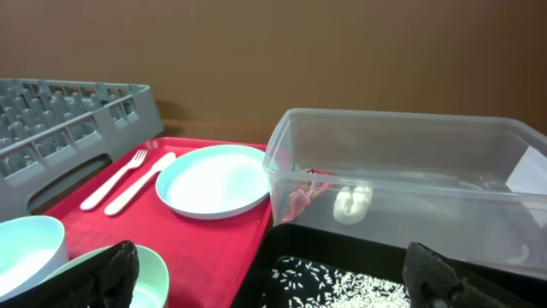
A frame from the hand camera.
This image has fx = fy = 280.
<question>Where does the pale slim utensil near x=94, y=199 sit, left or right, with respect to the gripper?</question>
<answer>left</answer>
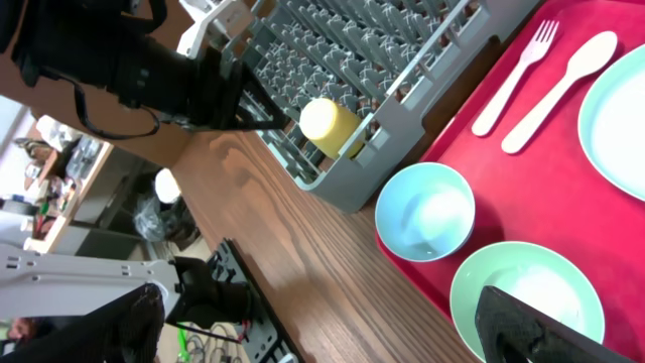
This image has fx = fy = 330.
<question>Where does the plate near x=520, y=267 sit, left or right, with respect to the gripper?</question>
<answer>right</answer>
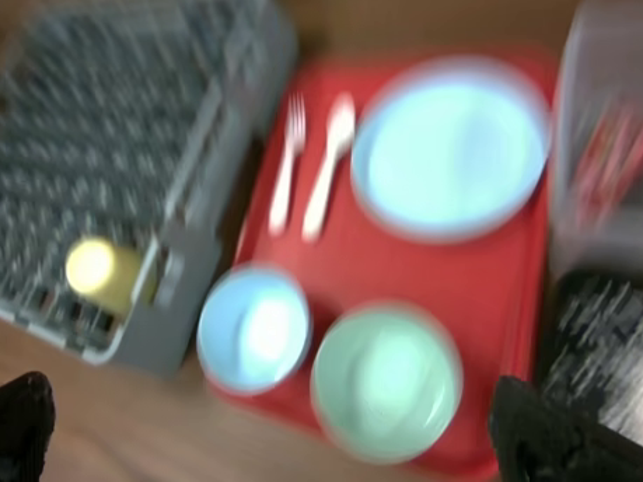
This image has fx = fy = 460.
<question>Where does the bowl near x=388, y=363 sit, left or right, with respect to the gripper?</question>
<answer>right</answer>
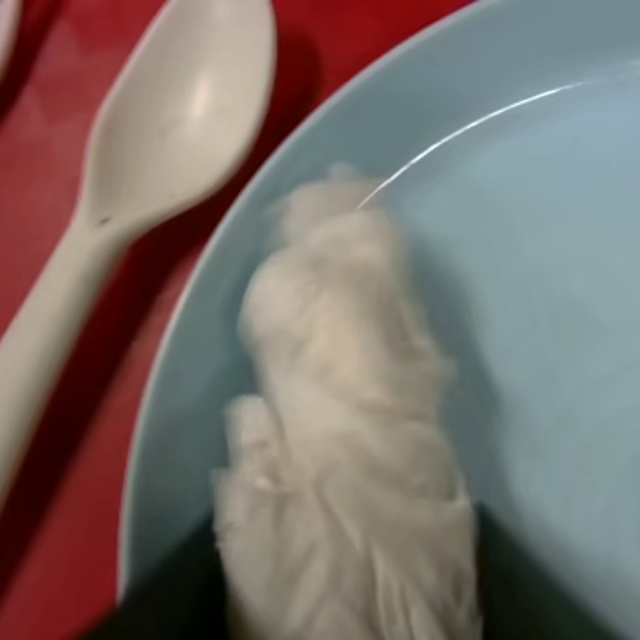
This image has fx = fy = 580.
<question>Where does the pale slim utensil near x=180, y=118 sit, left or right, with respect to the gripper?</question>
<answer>left</answer>
